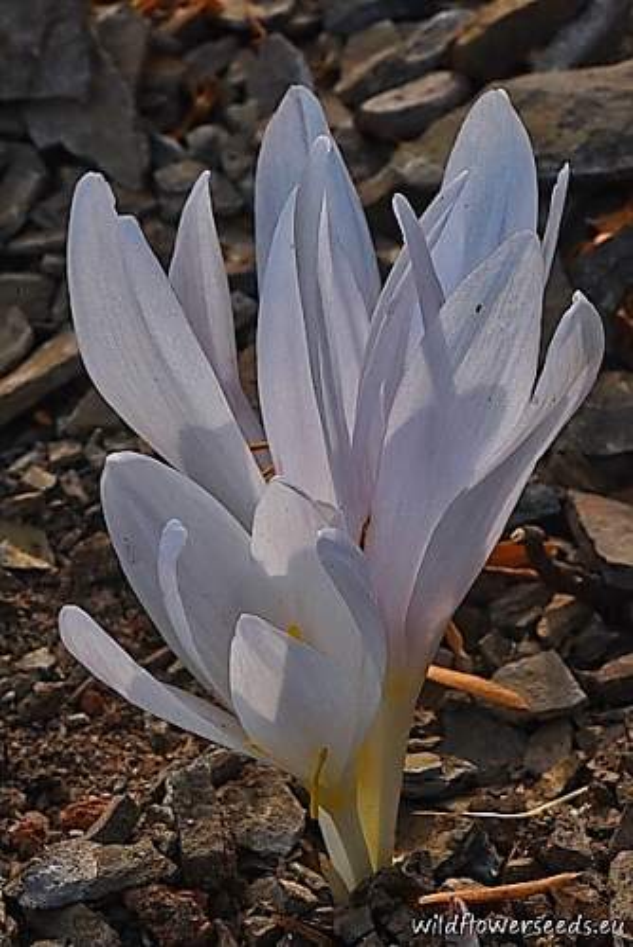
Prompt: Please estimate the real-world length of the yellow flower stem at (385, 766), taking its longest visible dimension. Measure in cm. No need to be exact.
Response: About 3 centimeters.

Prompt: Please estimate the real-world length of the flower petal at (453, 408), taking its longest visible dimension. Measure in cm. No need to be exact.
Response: About 6 centimeters.

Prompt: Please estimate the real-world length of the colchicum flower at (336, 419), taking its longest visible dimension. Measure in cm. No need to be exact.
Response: About 12 centimeters.

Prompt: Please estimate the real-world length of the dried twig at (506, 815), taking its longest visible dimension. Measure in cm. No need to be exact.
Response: About 3 centimeters.

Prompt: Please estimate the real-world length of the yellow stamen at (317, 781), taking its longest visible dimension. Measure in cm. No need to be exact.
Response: About 1 centimeter.

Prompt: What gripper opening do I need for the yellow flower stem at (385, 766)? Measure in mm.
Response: I'd estimate 7 millimeters.

